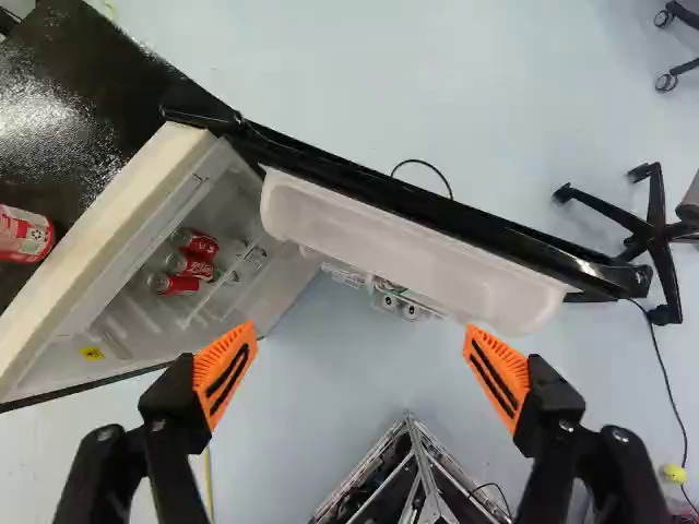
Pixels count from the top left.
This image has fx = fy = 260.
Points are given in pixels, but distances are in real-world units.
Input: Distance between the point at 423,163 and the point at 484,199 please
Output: My estimate is 302 mm.
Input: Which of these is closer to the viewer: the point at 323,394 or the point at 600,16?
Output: The point at 323,394 is nearer.
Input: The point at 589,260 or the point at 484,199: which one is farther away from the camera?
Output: The point at 484,199, I'd say.
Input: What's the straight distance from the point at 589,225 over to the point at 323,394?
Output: Around 1277 mm.
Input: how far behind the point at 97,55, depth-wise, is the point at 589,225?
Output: By about 737 mm.
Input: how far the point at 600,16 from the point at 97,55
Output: Approximately 1983 mm.
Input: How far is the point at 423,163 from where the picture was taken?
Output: Its depth is about 1132 mm.
